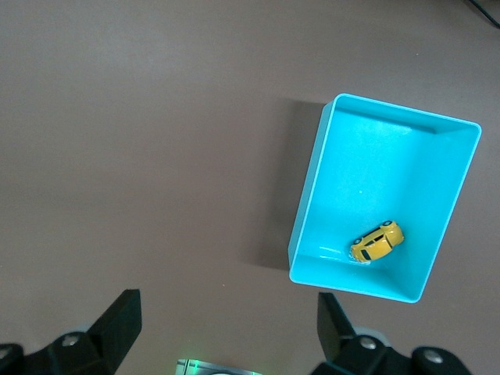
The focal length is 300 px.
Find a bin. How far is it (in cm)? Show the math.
Location: (308, 202)
Opposite edges: (359, 293), (405, 107)
Apparent span = sqrt((405 - 359)^2 + (293 - 107)^2) = 192 px
Physical span ≈ 32.0 cm
Distance = focal length * physical span / apparent span = 300 * 32.0 / 192 = 50.0 cm
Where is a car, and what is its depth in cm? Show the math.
Location: (376, 241)
Opposite edges: (353, 258), (400, 230)
Apparent span = sqrt((400 - 353)^2 + (258 - 230)^2) = 55 px
Physical span ≈ 10.4 cm
Distance = focal length * physical span / apparent span = 300 * 10.4 / 55 = 56.7 cm
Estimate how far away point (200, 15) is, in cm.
52.2
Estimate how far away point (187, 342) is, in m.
0.659
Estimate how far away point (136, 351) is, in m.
0.662
